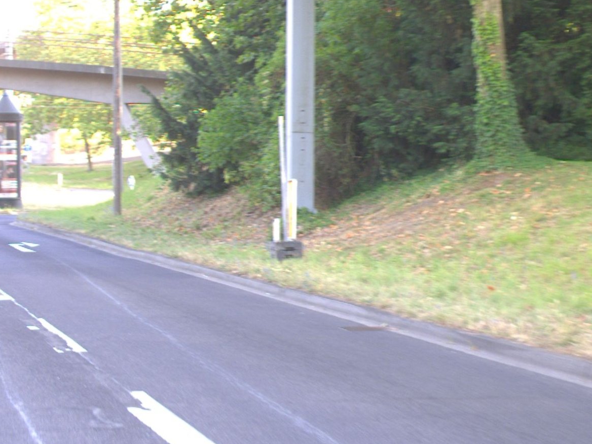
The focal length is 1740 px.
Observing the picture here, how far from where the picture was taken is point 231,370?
44.6 feet

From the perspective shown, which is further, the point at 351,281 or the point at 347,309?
the point at 351,281

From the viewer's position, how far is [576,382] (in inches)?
512

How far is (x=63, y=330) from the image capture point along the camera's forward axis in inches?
662

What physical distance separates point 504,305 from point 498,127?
12.1 meters

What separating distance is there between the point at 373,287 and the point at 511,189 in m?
7.88

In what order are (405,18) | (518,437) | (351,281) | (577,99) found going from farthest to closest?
1. (405,18)
2. (577,99)
3. (351,281)
4. (518,437)

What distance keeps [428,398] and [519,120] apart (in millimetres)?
17596

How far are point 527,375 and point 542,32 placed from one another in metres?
18.5

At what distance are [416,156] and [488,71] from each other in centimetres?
297

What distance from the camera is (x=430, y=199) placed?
29442 mm

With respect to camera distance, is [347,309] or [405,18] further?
[405,18]

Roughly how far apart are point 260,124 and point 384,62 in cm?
654

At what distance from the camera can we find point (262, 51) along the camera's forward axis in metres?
41.6

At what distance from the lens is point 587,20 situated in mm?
30721

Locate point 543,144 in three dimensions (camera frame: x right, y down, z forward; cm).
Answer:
(433, -135, 3038)

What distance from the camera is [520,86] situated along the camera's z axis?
2888 centimetres

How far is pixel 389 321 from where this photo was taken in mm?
17863

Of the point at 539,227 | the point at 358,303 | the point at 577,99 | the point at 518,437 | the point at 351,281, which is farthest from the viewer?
the point at 577,99

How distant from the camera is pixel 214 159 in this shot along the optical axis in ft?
147

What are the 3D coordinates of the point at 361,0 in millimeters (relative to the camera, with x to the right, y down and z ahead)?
(1265, -4285, 33709)

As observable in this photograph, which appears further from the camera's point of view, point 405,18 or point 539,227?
point 405,18

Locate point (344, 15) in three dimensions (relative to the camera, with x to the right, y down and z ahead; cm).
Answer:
(97, -407, 3447)
